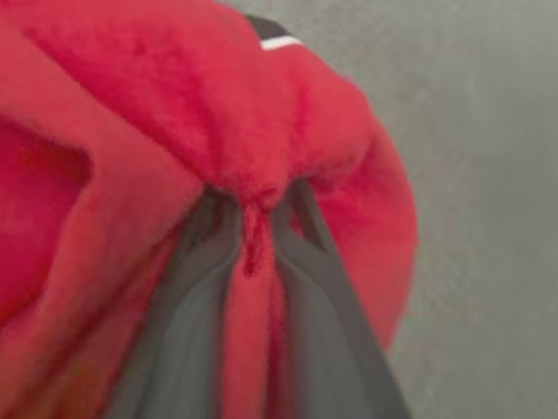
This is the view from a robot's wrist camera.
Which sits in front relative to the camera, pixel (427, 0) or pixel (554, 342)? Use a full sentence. Of pixel (427, 0) and pixel (554, 342), the camera is closer to pixel (554, 342).
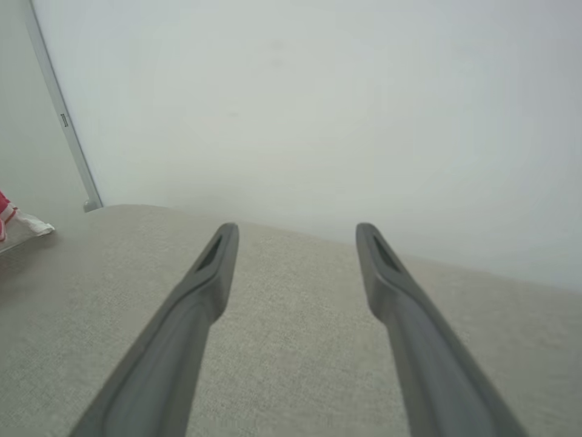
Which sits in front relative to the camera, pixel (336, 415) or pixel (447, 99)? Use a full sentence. Of pixel (336, 415) and pixel (447, 99), the camera is closer to pixel (336, 415).
